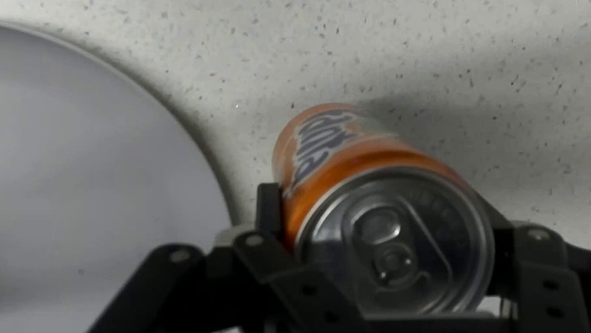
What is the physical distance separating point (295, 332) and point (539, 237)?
3.04 inches

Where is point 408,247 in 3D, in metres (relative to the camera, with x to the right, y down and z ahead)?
(0.032, 0.023, 0.139)

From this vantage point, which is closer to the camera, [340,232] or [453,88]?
[340,232]

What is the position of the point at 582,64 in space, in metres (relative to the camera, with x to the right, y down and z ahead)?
(0.159, -0.056, 0.270)

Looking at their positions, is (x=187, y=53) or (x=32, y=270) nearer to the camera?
(x=187, y=53)

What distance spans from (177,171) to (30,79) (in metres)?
0.087

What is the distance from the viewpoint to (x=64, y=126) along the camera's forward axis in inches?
9.73

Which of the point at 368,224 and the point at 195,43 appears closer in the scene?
the point at 368,224

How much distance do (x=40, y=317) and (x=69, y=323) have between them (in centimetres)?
1.7

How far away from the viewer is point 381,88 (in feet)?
0.862

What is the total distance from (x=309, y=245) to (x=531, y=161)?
20.6 cm

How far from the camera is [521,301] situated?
91 mm

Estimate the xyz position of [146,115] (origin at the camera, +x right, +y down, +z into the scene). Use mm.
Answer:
(-78, -26, 245)

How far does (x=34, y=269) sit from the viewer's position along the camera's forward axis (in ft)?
0.904

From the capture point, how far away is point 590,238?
0.316 metres

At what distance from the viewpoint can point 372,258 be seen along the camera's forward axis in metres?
0.140

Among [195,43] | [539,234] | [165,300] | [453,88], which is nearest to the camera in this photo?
[165,300]

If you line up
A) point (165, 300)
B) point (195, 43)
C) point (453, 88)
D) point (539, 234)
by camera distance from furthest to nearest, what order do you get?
point (453, 88) > point (195, 43) > point (539, 234) > point (165, 300)

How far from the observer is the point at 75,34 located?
23.4 centimetres

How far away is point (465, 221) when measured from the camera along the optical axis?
0.138 meters

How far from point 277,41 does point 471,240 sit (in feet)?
0.496

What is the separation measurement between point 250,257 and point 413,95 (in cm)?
18.1

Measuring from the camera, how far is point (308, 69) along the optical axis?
0.834 feet
